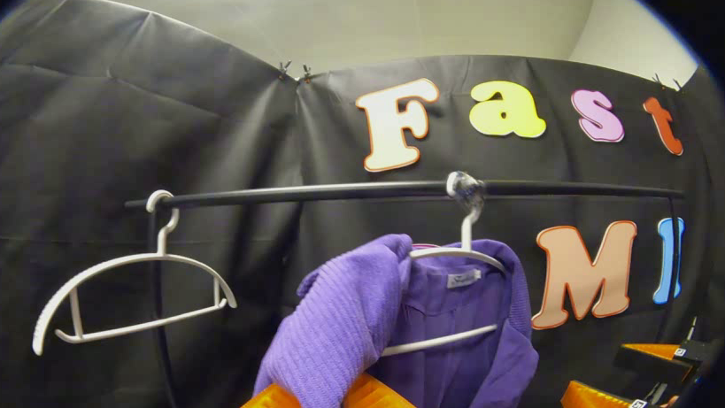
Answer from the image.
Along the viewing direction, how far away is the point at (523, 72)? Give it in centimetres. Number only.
72.0
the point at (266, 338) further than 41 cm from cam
Yes
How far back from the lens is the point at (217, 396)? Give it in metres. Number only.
0.474
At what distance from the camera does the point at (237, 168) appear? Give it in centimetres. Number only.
69.9
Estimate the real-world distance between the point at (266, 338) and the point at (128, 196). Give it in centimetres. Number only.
56.1
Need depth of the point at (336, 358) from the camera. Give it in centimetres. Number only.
10.5
